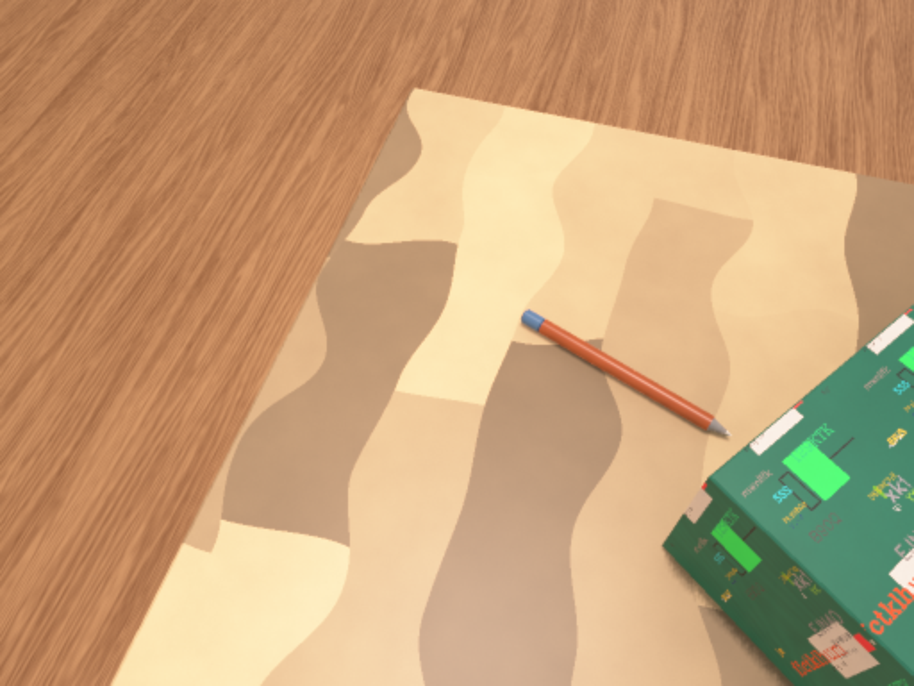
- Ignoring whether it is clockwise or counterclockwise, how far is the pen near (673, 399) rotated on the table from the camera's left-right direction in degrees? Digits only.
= 37
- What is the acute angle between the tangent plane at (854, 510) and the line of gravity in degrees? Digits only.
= 90
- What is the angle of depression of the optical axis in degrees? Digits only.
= 56
